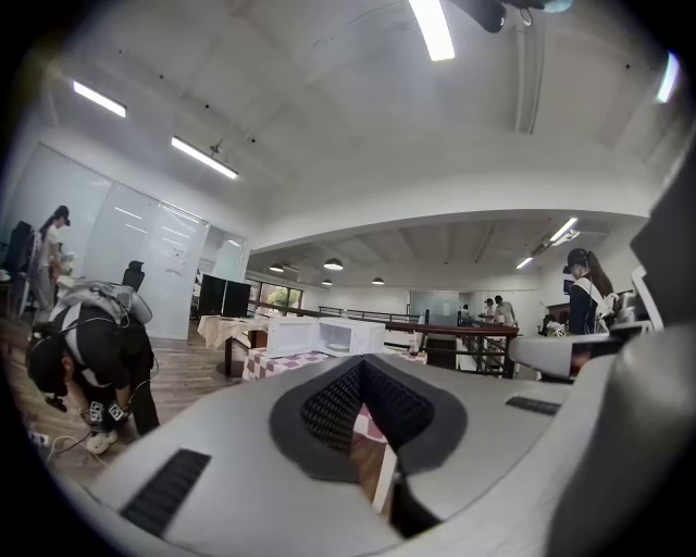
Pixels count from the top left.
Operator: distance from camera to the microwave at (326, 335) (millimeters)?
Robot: 1273 mm
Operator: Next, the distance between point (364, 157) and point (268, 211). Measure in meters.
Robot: 2.667 m
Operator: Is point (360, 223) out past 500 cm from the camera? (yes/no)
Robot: no
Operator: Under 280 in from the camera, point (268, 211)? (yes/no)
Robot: yes
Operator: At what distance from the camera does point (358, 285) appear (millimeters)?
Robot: 5835 mm
